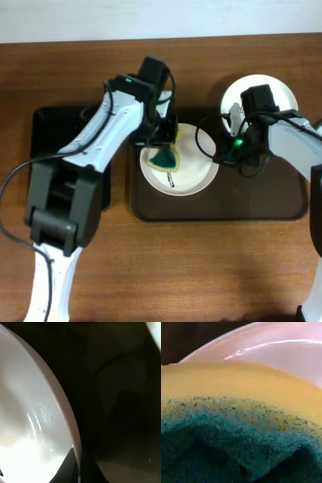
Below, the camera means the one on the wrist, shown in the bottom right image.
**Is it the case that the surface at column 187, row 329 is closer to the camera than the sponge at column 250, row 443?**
No.

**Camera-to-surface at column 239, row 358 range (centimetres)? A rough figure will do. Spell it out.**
Eleven centimetres.

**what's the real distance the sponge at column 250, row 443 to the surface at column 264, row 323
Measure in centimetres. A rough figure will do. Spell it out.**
Seven centimetres.

